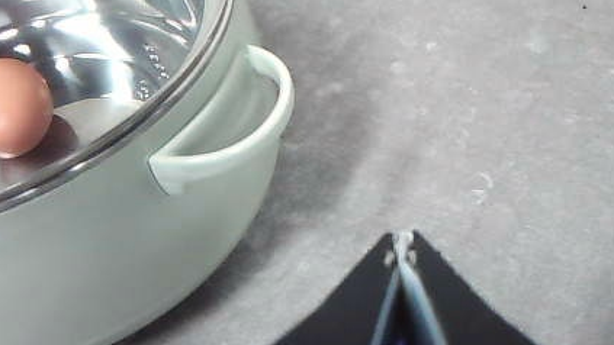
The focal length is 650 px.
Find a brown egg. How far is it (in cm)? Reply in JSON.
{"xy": [3, 107], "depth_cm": 31.6}
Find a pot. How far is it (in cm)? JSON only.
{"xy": [102, 213], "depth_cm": 25.2}
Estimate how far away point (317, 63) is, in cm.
45.7
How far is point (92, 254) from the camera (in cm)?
26.1
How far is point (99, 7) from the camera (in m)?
0.394
